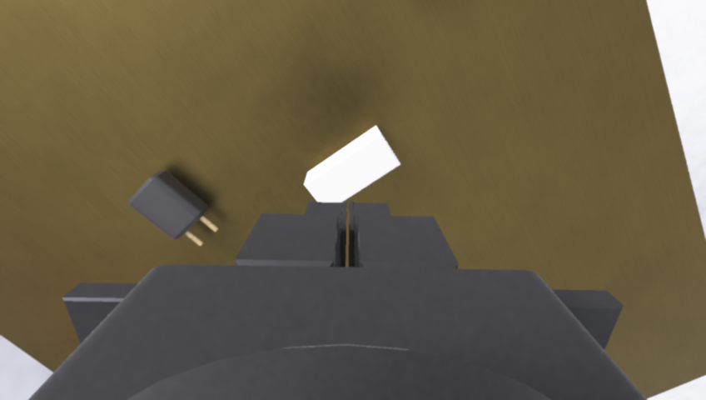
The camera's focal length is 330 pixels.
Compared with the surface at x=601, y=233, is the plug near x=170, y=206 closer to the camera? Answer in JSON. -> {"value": true}
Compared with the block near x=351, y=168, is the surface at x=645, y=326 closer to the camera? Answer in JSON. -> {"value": false}
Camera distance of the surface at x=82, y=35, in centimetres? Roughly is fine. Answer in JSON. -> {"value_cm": 22}
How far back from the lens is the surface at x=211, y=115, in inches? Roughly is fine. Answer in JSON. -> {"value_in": 10}
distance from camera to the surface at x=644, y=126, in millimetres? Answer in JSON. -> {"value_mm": 260}
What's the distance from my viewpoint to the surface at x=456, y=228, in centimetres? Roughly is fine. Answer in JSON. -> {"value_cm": 29}
